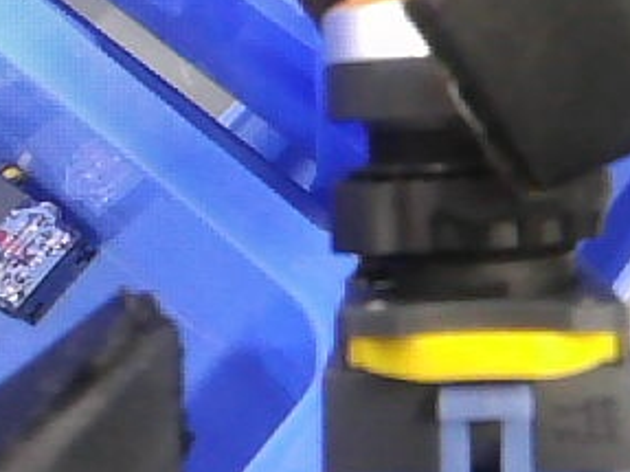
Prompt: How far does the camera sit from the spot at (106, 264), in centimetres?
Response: 40.3 centimetres

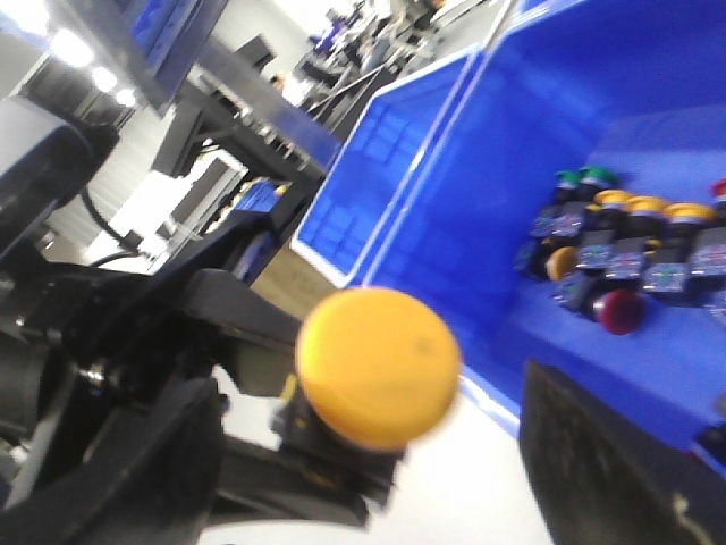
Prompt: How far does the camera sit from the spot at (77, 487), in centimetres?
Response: 7.6 centimetres

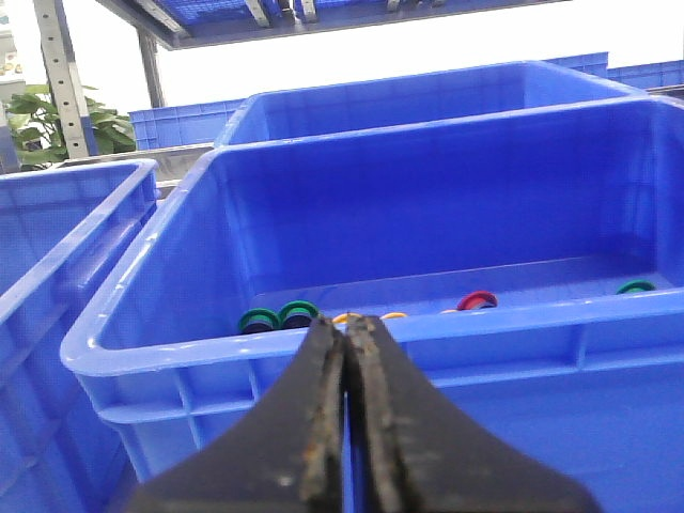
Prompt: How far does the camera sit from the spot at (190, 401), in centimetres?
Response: 21.7 centimetres

